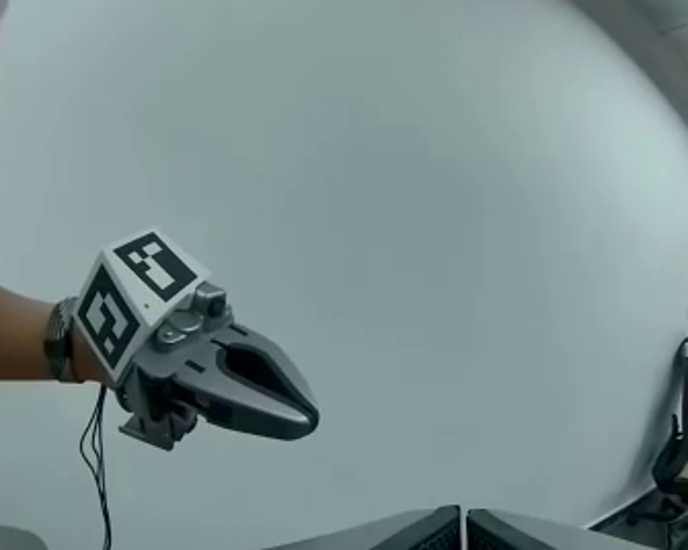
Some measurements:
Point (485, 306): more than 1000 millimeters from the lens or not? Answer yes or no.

No.

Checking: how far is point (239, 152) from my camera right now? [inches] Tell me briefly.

In this image, the depth of point (239, 152) is roughly 23.8 inches.

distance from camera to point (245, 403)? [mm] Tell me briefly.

Measured from the camera, point (245, 403) is 220 millimeters away.

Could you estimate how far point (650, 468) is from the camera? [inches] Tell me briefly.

From the lens, point (650, 468) is about 36.6 inches away.

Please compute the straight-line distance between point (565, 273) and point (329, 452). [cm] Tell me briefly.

Point (565, 273) and point (329, 452) sit about 79.9 centimeters from each other.

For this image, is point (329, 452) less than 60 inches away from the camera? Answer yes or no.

Yes.

